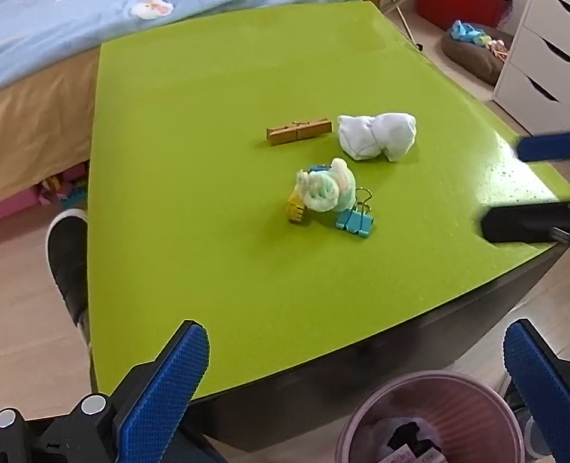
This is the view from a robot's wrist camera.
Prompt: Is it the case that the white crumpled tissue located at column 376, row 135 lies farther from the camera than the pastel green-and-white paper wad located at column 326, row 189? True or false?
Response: true

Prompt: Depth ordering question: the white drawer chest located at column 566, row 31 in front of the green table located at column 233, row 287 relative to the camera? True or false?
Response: false

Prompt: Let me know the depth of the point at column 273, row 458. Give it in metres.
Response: The estimated depth of the point at column 273, row 458 from the camera is 0.493 metres.

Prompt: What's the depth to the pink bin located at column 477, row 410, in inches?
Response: In camera coordinates, the pink bin located at column 477, row 410 has a depth of 14.5 inches.

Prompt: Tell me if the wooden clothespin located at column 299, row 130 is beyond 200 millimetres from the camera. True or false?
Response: true

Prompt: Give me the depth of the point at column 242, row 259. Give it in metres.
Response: The camera is separated from the point at column 242, row 259 by 0.258 metres.

